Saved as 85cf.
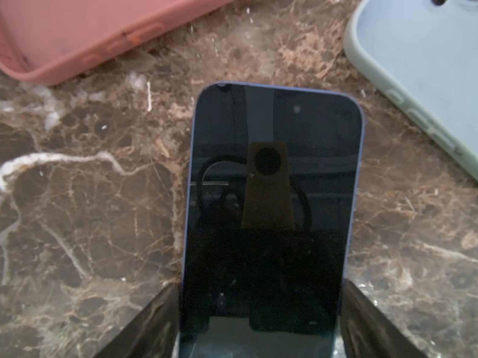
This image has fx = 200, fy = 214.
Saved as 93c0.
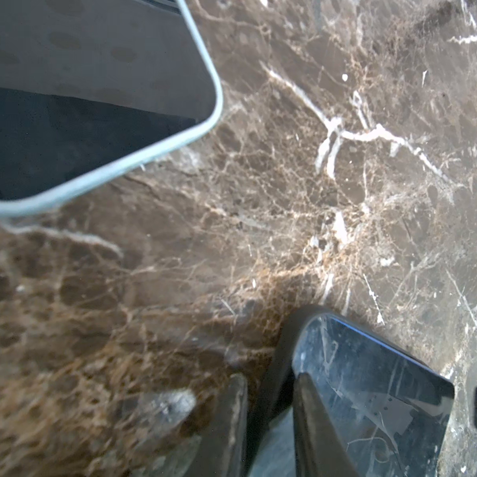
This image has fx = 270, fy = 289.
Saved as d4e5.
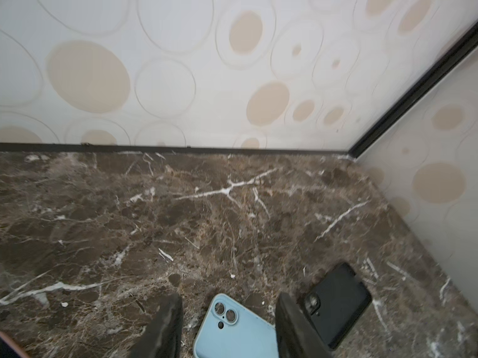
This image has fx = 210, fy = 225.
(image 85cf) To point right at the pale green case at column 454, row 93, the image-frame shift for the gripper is up.
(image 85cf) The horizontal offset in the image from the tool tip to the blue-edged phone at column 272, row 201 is 0.7cm right.
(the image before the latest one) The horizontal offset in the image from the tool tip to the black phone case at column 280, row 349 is 0.5cm right.
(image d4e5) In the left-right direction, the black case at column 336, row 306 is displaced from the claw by 18.0cm right.
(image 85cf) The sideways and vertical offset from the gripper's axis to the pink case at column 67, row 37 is 8.5cm left and 10.0cm up.
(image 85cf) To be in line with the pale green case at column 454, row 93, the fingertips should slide 8.9cm right.
